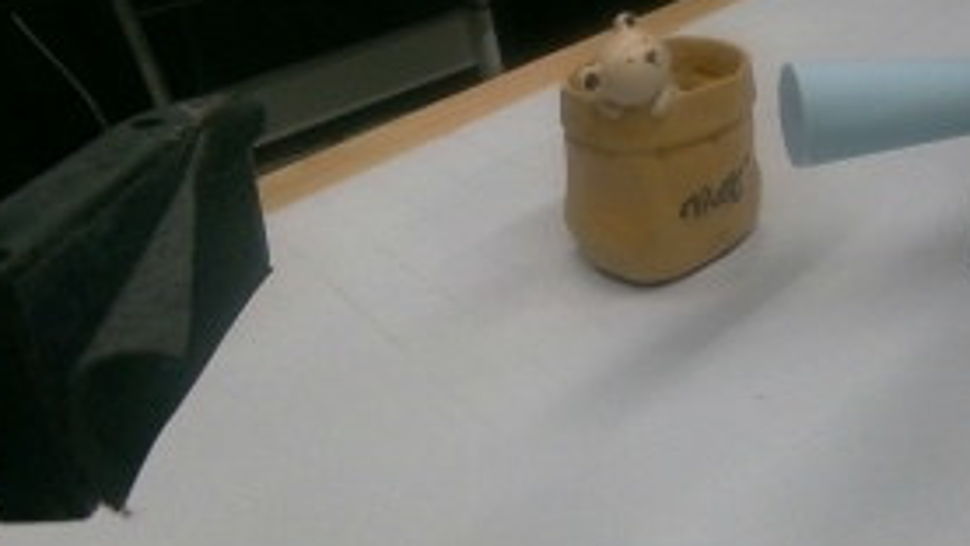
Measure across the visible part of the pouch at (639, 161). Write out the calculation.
Actual size ≈ 7.3 cm
Endpoints: (570, 164), (756, 157)
Size in the image = √((756 - 570)² + (164 - 157)²) = 186 px
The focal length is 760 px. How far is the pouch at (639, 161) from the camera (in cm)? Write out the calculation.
Depth = focal length × actual size / size in the image = 760 × 7.3 / 186 = 29.8 cm
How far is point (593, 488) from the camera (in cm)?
22.1
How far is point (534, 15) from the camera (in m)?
2.152
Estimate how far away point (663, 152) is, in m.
0.274
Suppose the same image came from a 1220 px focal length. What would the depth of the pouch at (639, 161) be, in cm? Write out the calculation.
Depth = focal length × actual size / size in the image = 1220 × 7.3 / 186 = 47.9 cm
